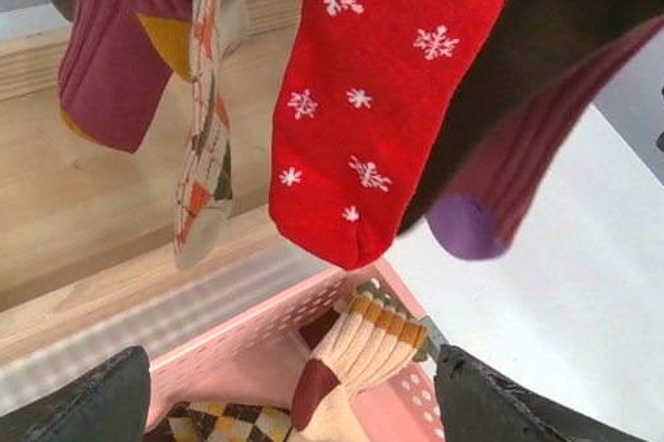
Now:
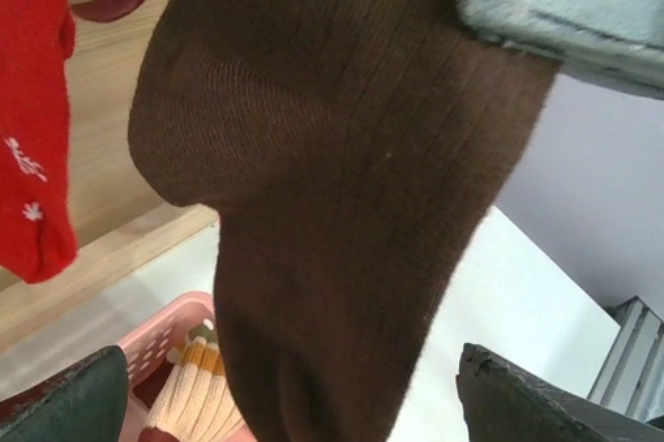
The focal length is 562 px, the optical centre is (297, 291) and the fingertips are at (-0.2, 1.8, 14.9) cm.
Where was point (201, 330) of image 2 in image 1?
[368, 286]
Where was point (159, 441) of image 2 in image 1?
[321, 373]
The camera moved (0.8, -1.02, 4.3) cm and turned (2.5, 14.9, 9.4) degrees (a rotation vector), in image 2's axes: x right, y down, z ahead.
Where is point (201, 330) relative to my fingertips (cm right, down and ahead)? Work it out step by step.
Match in image 1: (368, 286)
Lens distortion: small
Without the rotation = (368, 286) rotated by (-2.5, -14.9, -9.4) degrees = (222, 311)
Disparity in x = 222 − 201 = 21 px
Pixels from centre = 222 − 297 = -75 px
Depth = (focal length × move right − pixels from centre × move ahead) / disparity = (562 × 0.8 − (-75) × 4.3) / 21 = (449.6 − (-322.5)) / 21 = 772.1 / 21 = 36.8 cm
Right of the camera = (x − centre x) × depth / focal length = (201 − 297) × 36.8 / 562 = -6.3 cm
Down from the camera = (y − centre y) × depth / focal length = (330 − 291) × 36.8 / 562 = 2.6 cm
Offset = (right, down, depth) − fingertips = (-6.3, 2.6, 36.8) − (-0.2, 1.8, 14.9) = (-6.1, 0.8, 21.9) cm
Would the fingertips close on that exact spot? no
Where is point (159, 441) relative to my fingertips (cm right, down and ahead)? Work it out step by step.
Match in image 1: (321, 373)
Lens distortion: small
Without the rotation = (321, 373) rotated by (-2.5, -14.9, -9.4) degrees = (189, 407)
Disparity in y = 407 − 441 = -34 px
Pixels from centre = 407 − 291 = 116 px
Depth = (focal length × move down − pixels from centre × move ahead) / disparity = (562 × (-1.02) − 116 × 4.3) / (-34) = (-573.24 − 498.8) / (-34) = -1072.04 / (-34) = 31.5 cm
Right of the camera = (x − centre x) × depth / focal length = (159 − 297) × 31.5 / 562 = -7.7 cm
Down from the camera = (y − centre y) × depth / focal length = (441 − 291) × 31.5 / 562 = 8.4 cm
Offset = (right, down, depth) − fingertips = (-7.7, 8.4, 31.5) − (-0.2, 1.8, 14.9) = (-7.5, 6.6, 16.6) cm
Would the fingertips close on that exact spot? no
